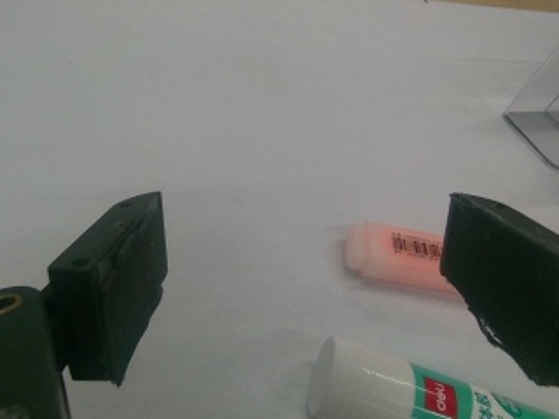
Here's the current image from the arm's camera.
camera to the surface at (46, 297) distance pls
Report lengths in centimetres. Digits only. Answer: 6.3
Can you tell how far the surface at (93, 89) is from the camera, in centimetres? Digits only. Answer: 20.8
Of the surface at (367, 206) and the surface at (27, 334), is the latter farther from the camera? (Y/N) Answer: N
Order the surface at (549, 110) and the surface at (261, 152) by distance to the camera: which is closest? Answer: surface at (261, 152)
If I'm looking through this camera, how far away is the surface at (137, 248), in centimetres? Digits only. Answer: 7.6
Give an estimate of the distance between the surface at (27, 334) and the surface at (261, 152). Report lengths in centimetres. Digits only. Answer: 16.1
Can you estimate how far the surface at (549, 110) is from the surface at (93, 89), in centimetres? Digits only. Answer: 28.2
